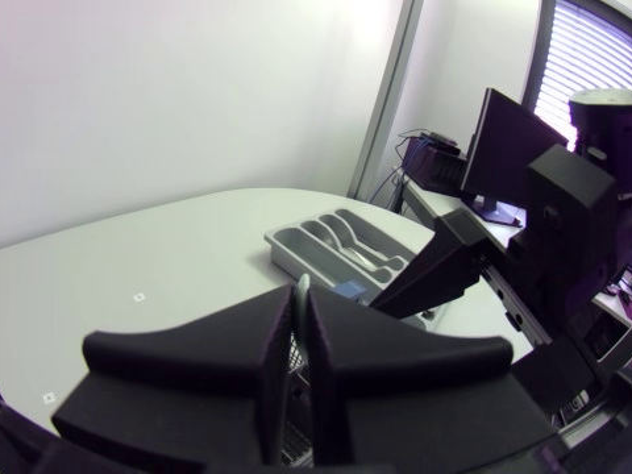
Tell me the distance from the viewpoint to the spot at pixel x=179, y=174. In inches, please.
I'd say 27.1 inches.
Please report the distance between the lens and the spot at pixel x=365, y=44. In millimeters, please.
It's 970 millimeters away.
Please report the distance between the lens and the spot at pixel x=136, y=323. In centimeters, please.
Roughly 37.7 centimeters from the viewpoint.
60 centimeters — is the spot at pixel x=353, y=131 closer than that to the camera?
no
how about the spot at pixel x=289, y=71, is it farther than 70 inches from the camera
no
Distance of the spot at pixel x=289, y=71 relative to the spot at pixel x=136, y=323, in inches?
They're about 30.1 inches apart.
